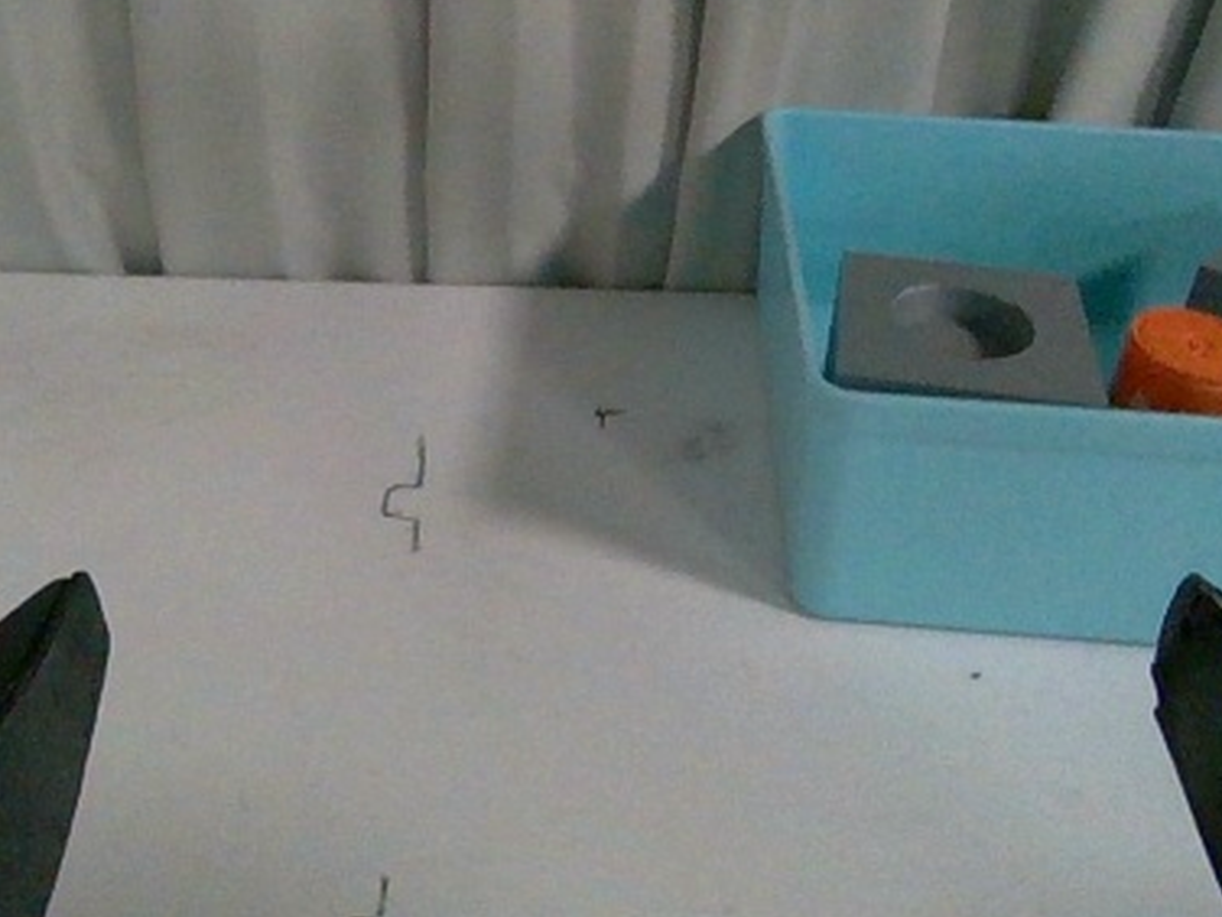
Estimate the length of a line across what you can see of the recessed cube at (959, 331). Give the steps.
Physical span ~ 9.2 cm
Endpoints: (835, 318), (1093, 345)
Apparent span = sqrt((1093 - 835)**2 + (345 - 318)**2) = 259 px
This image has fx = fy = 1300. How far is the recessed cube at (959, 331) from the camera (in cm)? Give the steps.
Depth = focal length * physical span / apparent span = 1300 * 9.2 / 259 = 46.2 cm
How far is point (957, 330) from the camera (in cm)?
49.1
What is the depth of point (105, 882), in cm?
37.8
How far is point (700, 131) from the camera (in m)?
0.606
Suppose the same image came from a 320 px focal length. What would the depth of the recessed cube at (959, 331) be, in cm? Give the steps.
Depth = focal length * physical span / apparent span = 320 * 9.2 / 259 = 11.4 cm
